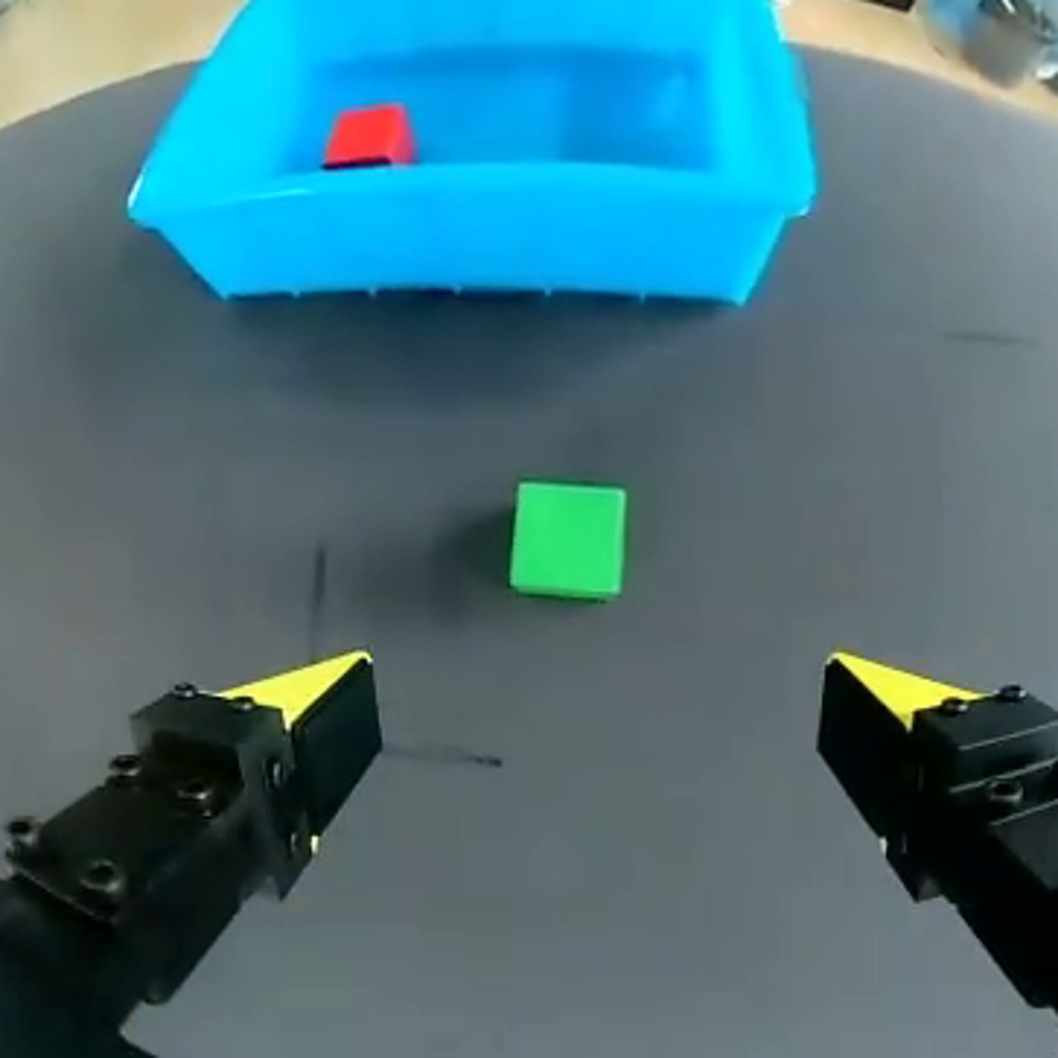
I want the one farther from the camera, the green cube at column 569, row 537 or the blue plastic box at column 482, row 255. Answer in a sentence. -> The more distant is the blue plastic box.
How far into the scene is the red cube at column 368, row 135, counting from the camera? Answer in a sentence. -> Its depth is about 0.207 m.
How much is the width of the green cube at column 569, row 537? Tell me briefly. -> Close to 0.032 m.
Can you estimate how far the red cube at column 368, row 135 is from the blue plastic box at column 482, row 255? Answer in a sentence. -> They're about 0.080 m apart.
